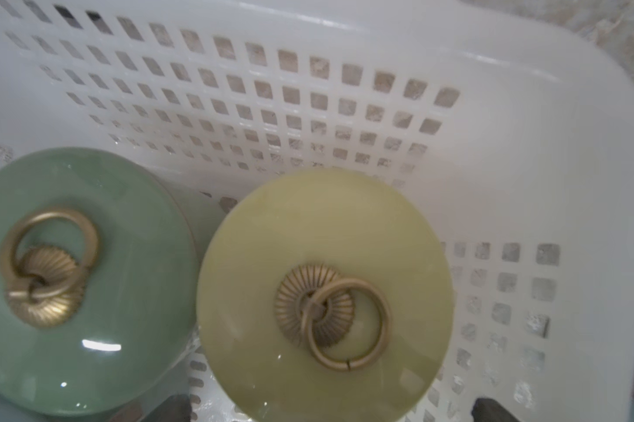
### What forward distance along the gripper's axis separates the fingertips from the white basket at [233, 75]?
approximately 5.9 cm

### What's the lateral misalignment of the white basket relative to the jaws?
left 3.7 cm

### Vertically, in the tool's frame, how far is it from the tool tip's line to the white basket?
up 9.0 cm

